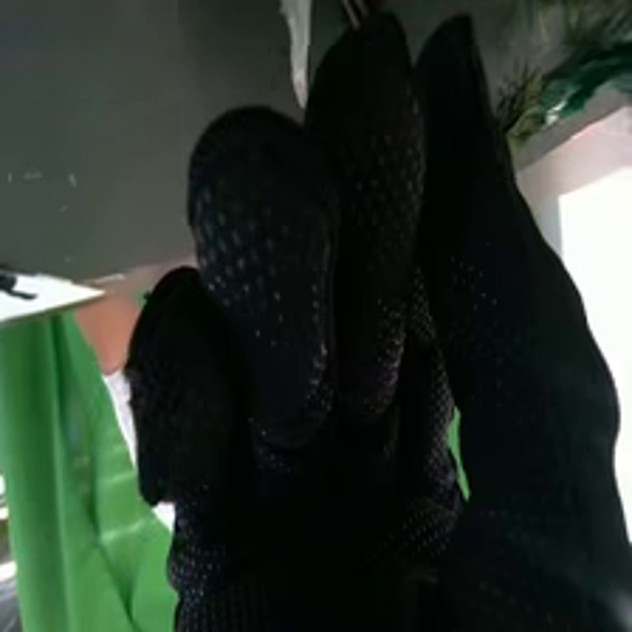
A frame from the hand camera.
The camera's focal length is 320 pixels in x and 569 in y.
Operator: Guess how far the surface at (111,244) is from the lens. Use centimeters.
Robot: Close to 23.0 centimeters.
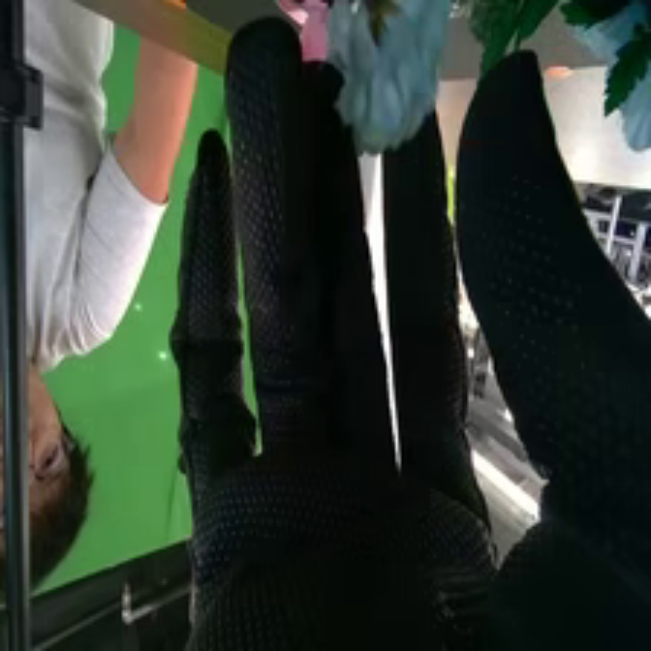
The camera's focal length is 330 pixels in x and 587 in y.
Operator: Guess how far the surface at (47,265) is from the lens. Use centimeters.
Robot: Close to 54.4 centimeters.
